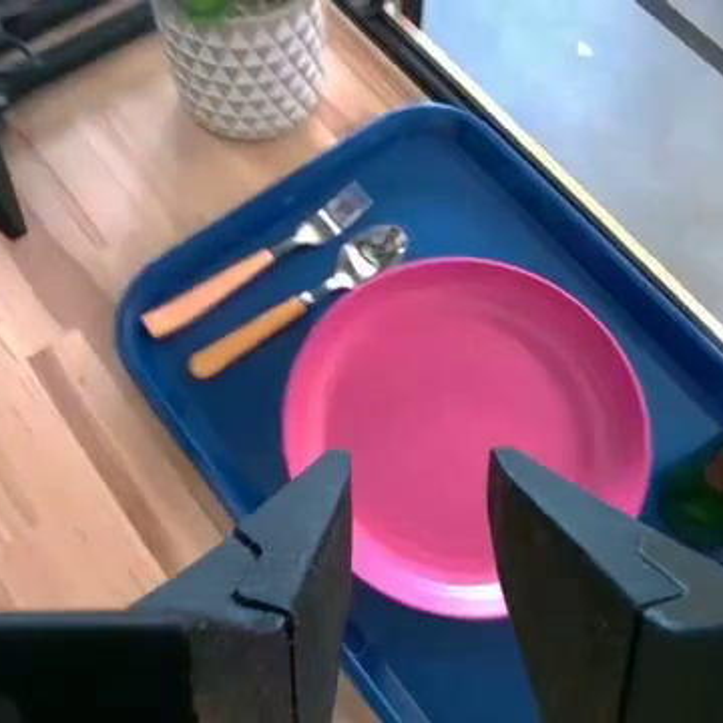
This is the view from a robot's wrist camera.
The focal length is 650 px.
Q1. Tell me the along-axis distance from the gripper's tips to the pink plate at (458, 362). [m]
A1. 0.364 metres

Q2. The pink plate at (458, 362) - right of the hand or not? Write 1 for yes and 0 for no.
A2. 1

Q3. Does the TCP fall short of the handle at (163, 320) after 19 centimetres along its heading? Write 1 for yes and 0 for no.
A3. 1

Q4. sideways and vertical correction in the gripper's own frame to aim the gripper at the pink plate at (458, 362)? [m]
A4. Right: 0.058 metres, down: 0.116 metres

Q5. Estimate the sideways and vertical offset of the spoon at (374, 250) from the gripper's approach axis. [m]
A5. Left: 0.005 metres, down: 0.041 metres

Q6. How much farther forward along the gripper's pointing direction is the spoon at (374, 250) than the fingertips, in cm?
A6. 41.8 centimetres

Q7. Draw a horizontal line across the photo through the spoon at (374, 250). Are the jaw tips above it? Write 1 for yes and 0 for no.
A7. 0

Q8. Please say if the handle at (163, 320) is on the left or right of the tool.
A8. Left

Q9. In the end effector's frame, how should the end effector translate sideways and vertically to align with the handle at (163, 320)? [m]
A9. Left: 0.163 metres, down: 0.086 metres

